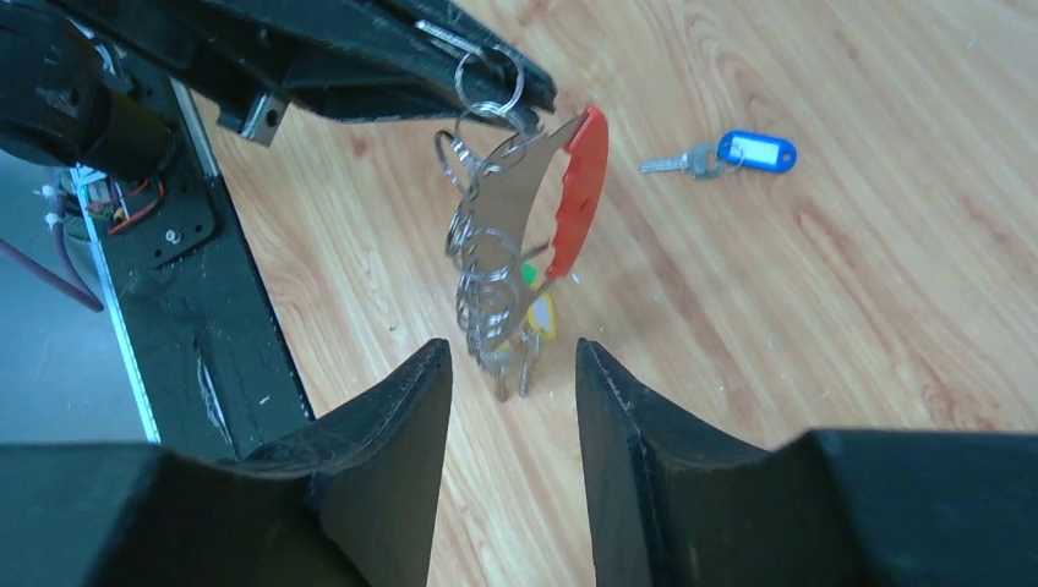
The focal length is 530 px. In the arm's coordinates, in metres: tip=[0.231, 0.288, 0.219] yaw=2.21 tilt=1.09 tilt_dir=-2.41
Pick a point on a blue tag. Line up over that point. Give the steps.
Blue tag: at (765, 153)
Spot straight below the gripper: (562, 379)
Error right in the image ≈ 0.137 m
Error up in the image ≈ 0.142 m
Image right, in the arm's axes = (cos(yaw), sin(yaw)) = (cos(2.21), sin(2.21)) = (-0.597, 0.803)
Image up, in the arm's axes = (-sin(yaw), cos(yaw)) = (-0.803, -0.597)
Move = error right * image right + error up * image up = 0.137 * (-0.597, 0.803) + 0.142 * (-0.803, -0.597) = (-0.196, 0.025) m
New position = tip + move = (0.231, 0.288) + (-0.196, 0.025) = (0.035, 0.313) m
Length of the move = sqrt((-0.196)^2 + 0.025^2) = 0.198 m
Lined up to begin with (within 0.02 m)? 0.198 >= 0.02, so no
